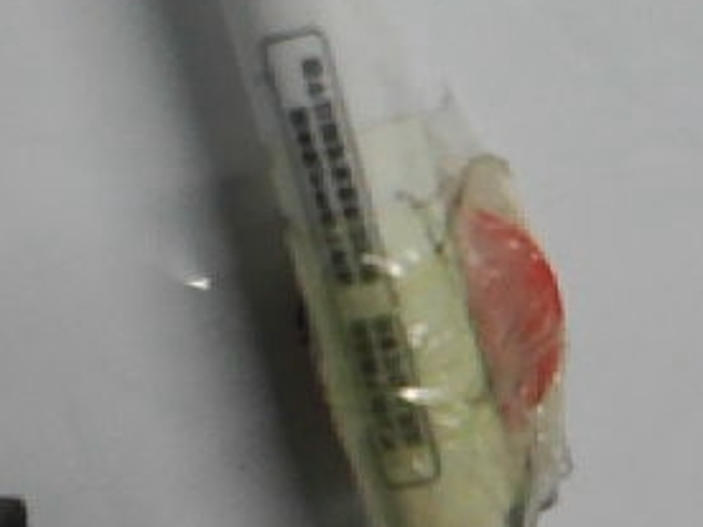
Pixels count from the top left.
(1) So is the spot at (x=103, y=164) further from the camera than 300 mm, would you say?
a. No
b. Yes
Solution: a
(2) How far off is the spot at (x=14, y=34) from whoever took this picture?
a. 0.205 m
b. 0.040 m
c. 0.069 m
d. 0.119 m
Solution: d
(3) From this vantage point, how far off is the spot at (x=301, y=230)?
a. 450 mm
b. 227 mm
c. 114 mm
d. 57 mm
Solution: c
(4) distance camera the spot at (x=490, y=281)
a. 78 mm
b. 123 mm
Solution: b
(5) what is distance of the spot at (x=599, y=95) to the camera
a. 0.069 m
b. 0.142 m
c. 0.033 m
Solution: b
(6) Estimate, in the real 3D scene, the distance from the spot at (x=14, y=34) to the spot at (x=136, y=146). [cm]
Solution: 1.5 cm
